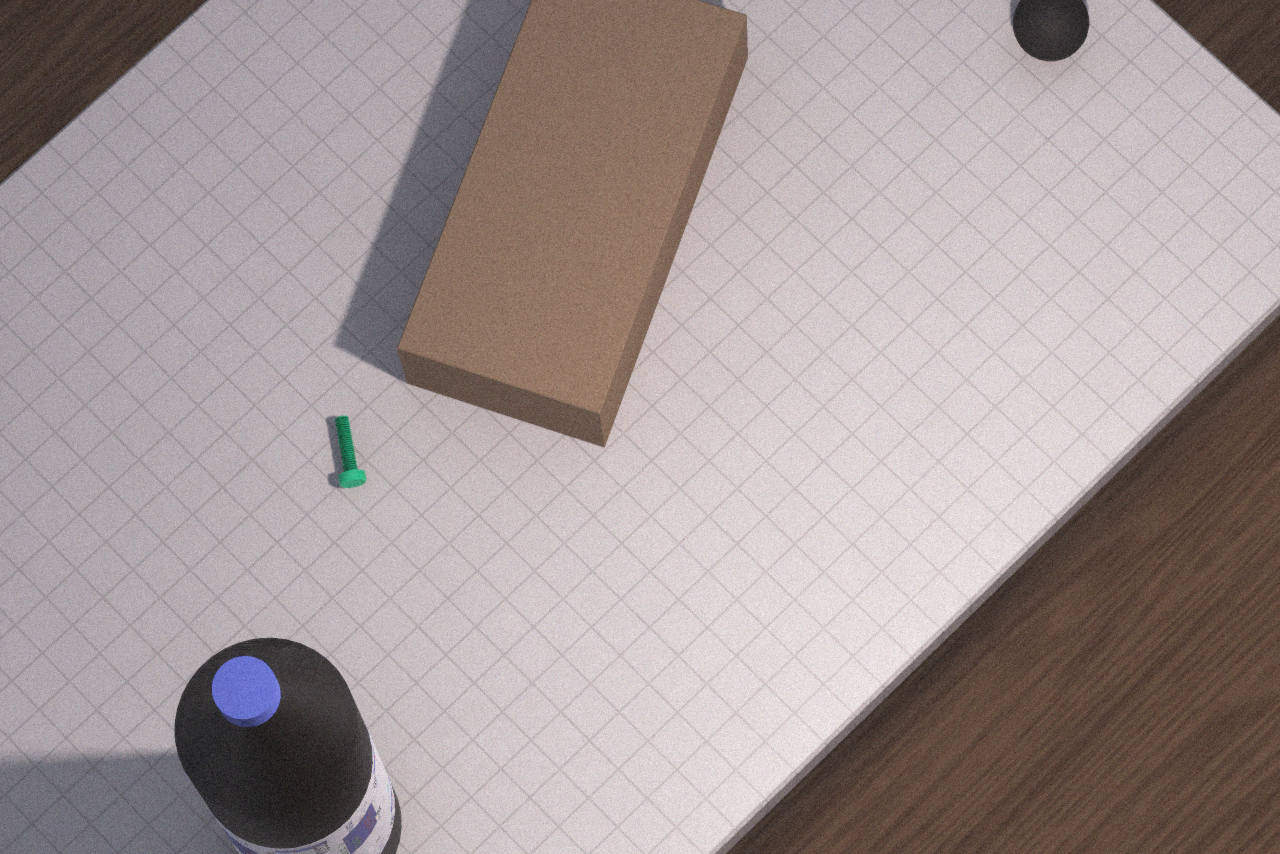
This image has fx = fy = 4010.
The bolt at pixel (348,456) further away than the bottle at pixel (285,753)? (Y/N)
=> Y
Looking at this photo, what's the depth of the box at pixel (574,209)?
=> Depth: 2.18 metres.
Is distance camera to the surface at (745,20) smaller than 3.4 metres? (Y/N)
=> Y
What's the range from the camera to the ball at pixel (1050,27)?
=> Somewhere near 2.23 metres.
Camera distance of the surface at (615,192)?
=> 2.18 metres.
